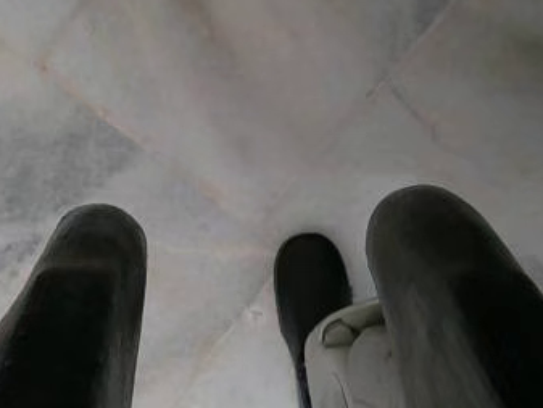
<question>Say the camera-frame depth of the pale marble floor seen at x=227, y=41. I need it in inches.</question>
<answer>25.1 inches.</answer>
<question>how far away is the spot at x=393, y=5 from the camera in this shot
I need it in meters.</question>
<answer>0.637 meters.</answer>
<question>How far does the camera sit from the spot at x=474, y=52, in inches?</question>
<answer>25.1 inches.</answer>
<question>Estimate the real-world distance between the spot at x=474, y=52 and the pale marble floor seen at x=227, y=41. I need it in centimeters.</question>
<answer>23.4 centimeters.</answer>
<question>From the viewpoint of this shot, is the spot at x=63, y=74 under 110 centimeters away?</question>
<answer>Yes.</answer>
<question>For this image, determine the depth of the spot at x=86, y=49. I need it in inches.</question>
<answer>25.0 inches.</answer>
